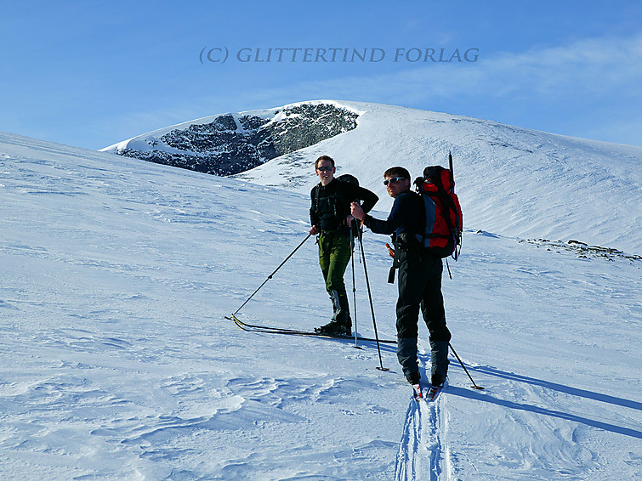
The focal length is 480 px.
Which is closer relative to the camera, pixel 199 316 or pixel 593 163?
pixel 199 316

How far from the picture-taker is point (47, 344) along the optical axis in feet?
12.6

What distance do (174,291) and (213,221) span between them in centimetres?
689

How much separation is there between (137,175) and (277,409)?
16.9 m

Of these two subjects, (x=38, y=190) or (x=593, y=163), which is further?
(x=593, y=163)

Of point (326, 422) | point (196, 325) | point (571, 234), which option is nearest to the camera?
point (326, 422)

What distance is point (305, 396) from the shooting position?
358cm

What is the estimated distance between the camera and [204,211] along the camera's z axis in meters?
14.3

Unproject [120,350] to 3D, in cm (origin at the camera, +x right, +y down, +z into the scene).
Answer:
(-168, 92, 402)

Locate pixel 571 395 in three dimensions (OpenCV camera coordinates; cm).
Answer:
(230, 142, 440)

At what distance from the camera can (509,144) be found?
45.9m

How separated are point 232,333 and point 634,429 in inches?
144

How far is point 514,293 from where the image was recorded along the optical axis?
34.0 ft

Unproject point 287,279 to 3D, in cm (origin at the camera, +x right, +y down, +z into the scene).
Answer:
(-62, 73, 902)

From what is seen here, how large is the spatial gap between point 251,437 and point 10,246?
6139 millimetres

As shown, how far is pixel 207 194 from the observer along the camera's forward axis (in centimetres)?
1725

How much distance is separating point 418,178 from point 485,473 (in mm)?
2564

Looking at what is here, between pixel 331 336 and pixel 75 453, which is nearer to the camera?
pixel 75 453

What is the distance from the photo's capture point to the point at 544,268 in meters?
13.6

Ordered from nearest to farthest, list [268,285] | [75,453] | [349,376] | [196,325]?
[75,453], [349,376], [196,325], [268,285]

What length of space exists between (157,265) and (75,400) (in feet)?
16.9

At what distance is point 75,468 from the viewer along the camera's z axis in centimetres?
229

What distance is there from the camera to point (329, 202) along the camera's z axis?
5.77 metres
